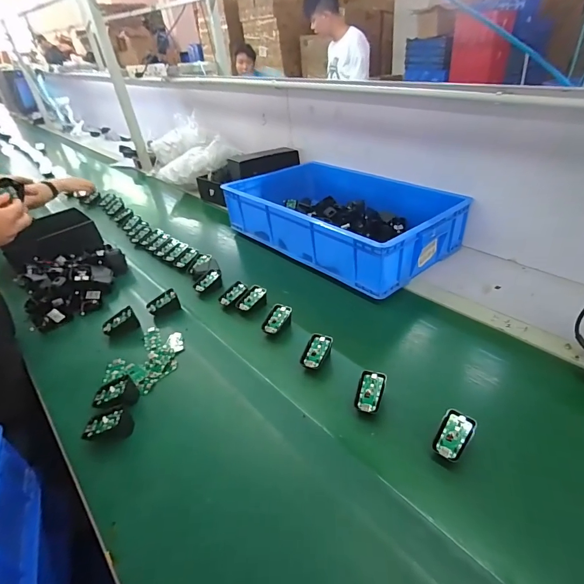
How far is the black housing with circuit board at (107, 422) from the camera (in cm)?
57.6
